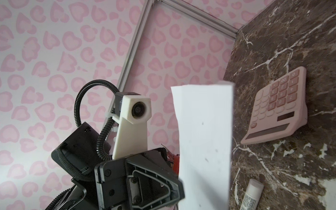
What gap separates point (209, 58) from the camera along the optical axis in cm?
74.0

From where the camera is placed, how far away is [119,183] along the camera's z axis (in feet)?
0.62

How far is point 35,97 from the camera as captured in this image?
663 millimetres

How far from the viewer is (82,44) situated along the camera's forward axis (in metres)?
0.69

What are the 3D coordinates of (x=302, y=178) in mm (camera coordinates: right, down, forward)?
(208, 106, 231)

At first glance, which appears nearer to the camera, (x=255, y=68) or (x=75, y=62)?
(x=255, y=68)

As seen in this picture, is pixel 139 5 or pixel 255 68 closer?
pixel 255 68

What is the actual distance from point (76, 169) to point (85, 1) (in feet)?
2.23

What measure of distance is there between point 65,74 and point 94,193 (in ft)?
1.83

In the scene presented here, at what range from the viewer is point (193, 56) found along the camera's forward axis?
2.404 ft

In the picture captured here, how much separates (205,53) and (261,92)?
41.9 centimetres

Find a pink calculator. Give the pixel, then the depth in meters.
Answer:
(279, 109), 0.290 meters

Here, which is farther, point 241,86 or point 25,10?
point 25,10

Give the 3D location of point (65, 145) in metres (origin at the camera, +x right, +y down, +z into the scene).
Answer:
(-0.146, 0.055, 0.234)

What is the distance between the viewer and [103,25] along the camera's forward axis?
2.274ft

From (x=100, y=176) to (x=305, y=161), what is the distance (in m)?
0.30

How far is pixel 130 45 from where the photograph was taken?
664 mm

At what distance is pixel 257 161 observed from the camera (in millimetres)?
330
